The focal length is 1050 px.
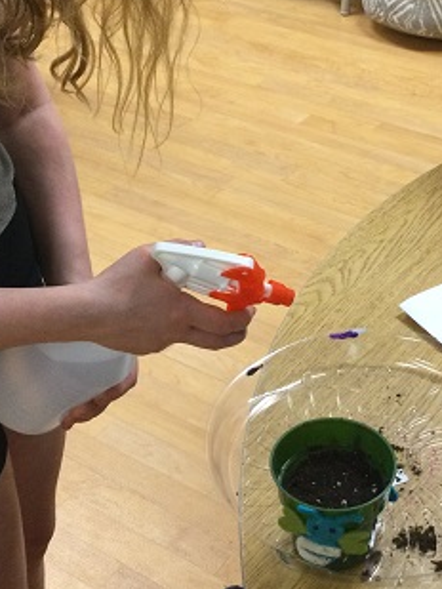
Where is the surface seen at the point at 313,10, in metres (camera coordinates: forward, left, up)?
(3.86, -0.34, 1.06)

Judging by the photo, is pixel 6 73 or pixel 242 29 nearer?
pixel 6 73

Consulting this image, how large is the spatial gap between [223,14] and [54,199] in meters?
2.88

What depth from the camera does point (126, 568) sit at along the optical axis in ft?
6.06

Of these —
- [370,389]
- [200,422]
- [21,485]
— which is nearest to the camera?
[370,389]

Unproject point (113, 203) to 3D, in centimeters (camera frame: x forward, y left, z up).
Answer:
(281, 29, 25)

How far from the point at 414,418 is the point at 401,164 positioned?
1.99 m

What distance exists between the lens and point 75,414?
3.57 feet

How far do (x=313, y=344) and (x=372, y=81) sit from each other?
7.98ft

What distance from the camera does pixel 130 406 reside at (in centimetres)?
218

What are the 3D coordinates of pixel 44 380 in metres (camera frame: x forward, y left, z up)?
(1.04, 0.17, -0.08)

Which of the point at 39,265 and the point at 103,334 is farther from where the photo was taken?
the point at 39,265

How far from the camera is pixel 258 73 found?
3438mm

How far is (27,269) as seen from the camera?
1.08 m

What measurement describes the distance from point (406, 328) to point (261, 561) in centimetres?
33

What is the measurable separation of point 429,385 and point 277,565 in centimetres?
26

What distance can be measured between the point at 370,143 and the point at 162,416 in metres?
1.22

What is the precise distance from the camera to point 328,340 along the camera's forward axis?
3.50 feet

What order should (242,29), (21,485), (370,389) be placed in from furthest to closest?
(242,29) > (21,485) > (370,389)

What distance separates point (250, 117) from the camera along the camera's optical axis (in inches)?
125

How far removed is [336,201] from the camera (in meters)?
2.75

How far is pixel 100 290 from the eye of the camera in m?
0.85

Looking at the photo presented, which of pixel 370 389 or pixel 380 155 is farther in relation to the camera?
pixel 380 155
